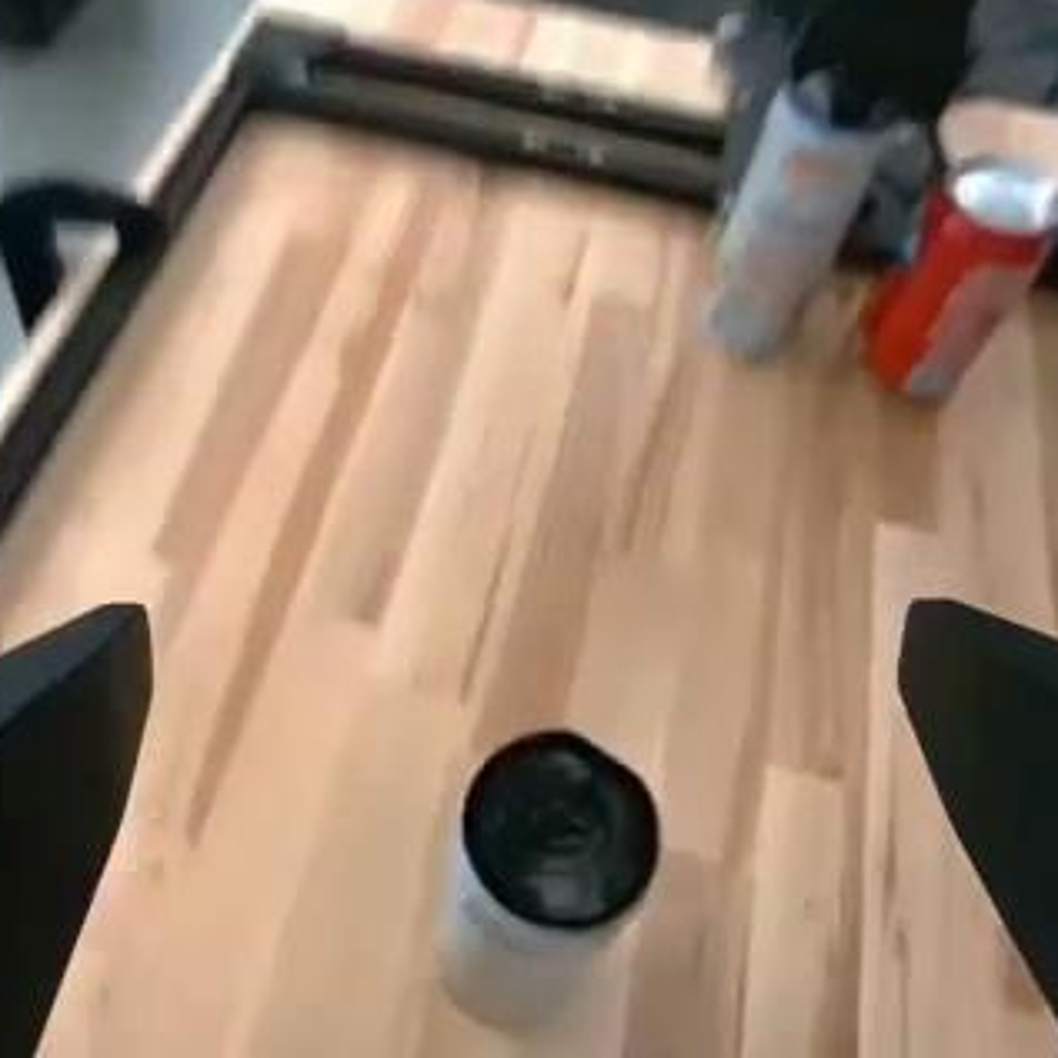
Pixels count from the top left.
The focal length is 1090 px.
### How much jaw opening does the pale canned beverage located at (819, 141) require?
2.3 in

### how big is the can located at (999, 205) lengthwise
5.0 in

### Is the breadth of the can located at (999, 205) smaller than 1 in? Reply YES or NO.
NO

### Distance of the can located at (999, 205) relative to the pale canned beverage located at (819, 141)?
3.8 in

